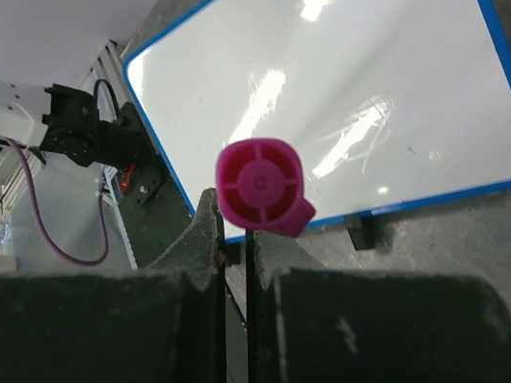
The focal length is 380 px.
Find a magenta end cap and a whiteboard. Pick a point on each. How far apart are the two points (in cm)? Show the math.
Magenta end cap: at (259, 176), depth ≈ 8.0 cm
Whiteboard: at (354, 48), depth ≈ 26.0 cm
Offset across the image ≈ 10.7 cm
Depth offset = 26.0 − 8.0 = 18.0 cm
Total distance = √(offset across the image² + depth offset²) = √(10.7² + 18.0²) = 20.9 cm
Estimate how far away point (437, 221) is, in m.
0.285
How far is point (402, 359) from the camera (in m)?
0.030
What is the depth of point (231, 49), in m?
0.307
